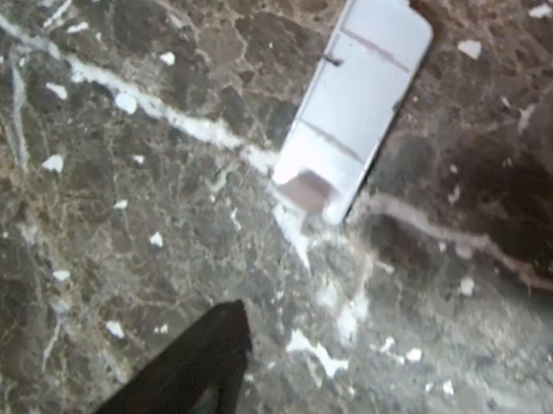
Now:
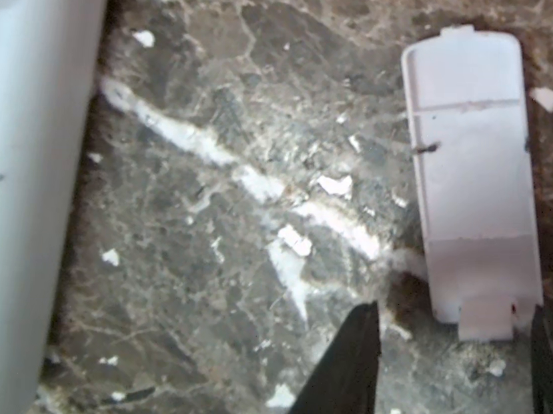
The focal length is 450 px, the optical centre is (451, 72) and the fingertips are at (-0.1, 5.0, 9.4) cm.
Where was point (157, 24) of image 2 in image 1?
[176, 45]
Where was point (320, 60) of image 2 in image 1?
[296, 50]
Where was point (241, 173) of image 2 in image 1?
[247, 152]
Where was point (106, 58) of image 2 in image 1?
[142, 79]
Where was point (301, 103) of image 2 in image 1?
[285, 87]
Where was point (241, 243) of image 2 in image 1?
[253, 210]
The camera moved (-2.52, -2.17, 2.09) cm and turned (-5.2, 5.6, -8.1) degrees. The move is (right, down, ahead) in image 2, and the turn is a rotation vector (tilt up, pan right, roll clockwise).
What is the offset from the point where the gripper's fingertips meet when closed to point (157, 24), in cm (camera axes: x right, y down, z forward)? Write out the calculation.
Same point in image 1: (176, 45)
Lens distortion: small
Corrected for the turn = (176, 45) rotated by (5.2, -5.6, 8.1) degrees = (117, -45)
Parallax in y = -45 − 24 = -69 px
Pixels from centre = -45 − 72 = -117 px
Depth = (focal length × move down − pixels from centre × move ahead) / parallax = (450 × (-2.17) − (-117) × 2.09) / (-69) = (-976.5 − (-244.53)) / (-69) = -731.97 / (-69) = 10.6 cm
Right of the camera = (x − centre x) × depth / focal length = (157 − 451) × 10.6 / 450 = -6.9 cm
Down from the camera = (y − centre y) × depth / focal length = (24 − 72) × 10.6 / 450 = -1.1 cm
From the fingertips = (right, down, depth) − fingertips = (-6.9, -1.1, 10.6) − (-0.1, 5.0, 9.4) = (-6.8, -6.1, 1.2) cm
Between the fingers? no
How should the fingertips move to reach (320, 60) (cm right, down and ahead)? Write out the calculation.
Same point in image 1: (296, 50)
Lens distortion: small
Corrected for the turn = (296, 50) rotated by (5.2, -5.6, 8.1) degrees = (251, -19)
Parallax in y = -19 − 60 = -79 px
Pixels from centre = -19 − 72 = -91 px
Depth = (focal length × move down − pixels from centre × move ahead) / parallax = (450 × (-2.17) − (-91) × 2.09) / (-79) = (-976.5 − (-190.19)) / (-79) = -786.31 / (-79) = 10.0 cm
Right of the camera = (x − centre x) × depth / focal length = (320 − 451) × 10.0 / 450 = -2.9 cm
Down from the camera = (y − centre y) × depth / focal length = (60 − 72) × 10.0 / 450 = -0.3 cm
From the fingertips = (right, down, depth) − fingertips = (-2.9, -0.3, 10.0) − (-0.1, 5.0, 9.4) = (-2.8, -5.3, 0.6) cm
Between the fingers? no
